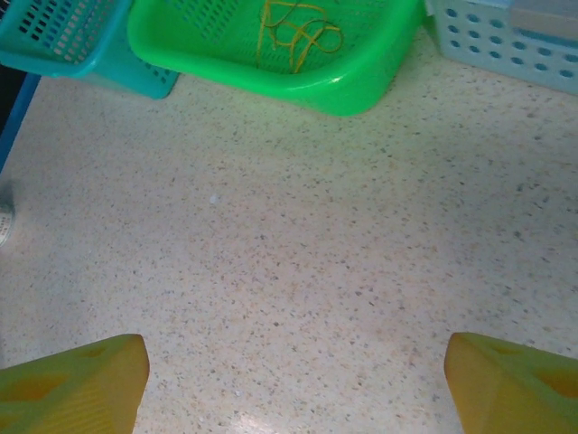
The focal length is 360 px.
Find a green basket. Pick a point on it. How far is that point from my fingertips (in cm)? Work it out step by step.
Where the fingertips would meet: at (295, 352), depth ≈ 9.3 cm
Green basket: at (203, 38), depth ≈ 36.7 cm
Ahead = object depth − fingertip depth = 36.7 − 9.3 = 27.4 cm
Right of the fingertips ≈ -9.2 cm
Down from the fingertips ≈ -22.5 cm
Total distance = √(ahead² + right² + down²) = √(27.4² + (-9.2)² + (-22.5)²) = 36.6 cm
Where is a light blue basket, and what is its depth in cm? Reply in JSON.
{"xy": [476, 33], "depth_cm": 22.8}
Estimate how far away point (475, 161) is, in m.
0.246
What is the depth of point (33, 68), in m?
0.367
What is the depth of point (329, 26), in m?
0.330
